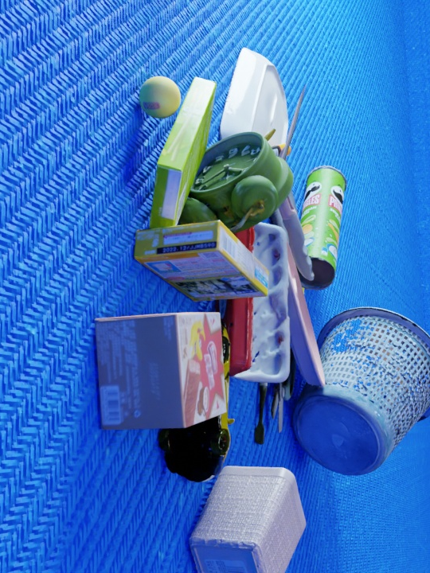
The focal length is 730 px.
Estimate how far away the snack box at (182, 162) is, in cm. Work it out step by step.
Opposite edges: (209, 80), (154, 228)
True size ≈ 15.8 cm
Apparent size = sqrt((209 - 154)^2 + (228 - 80)^2) = 158 px
Depth = focal length * true size / apparent size = 730 * 15.8 / 158 = 73.0 cm
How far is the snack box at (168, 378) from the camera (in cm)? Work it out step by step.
Opposite edges: (97, 370), (223, 370)
True size ≈ 10.9 cm
Apparent size = 223 - 97 = 126 px
Depth = focal length * true size / apparent size = 730 * 10.9 / 126 = 63.2 cm
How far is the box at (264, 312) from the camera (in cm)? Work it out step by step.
Opposite edges: (281, 226), (258, 382)
True size ≈ 18.3 cm
Apparent size = sqrt((281 - 258)^2 + (382 - 226)^2) = 158 px
Depth = focal length * true size / apparent size = 730 * 18.3 / 158 = 84.6 cm
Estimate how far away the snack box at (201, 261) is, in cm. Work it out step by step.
Opposite edges: (142, 265), (254, 256)
True size ≈ 11.1 cm
Apparent size = sqrt((254 - 142)^2 + (265 - 256)^2) = 112 px
Depth = focal length * true size / apparent size = 730 * 11.1 / 112 = 72.3 cm
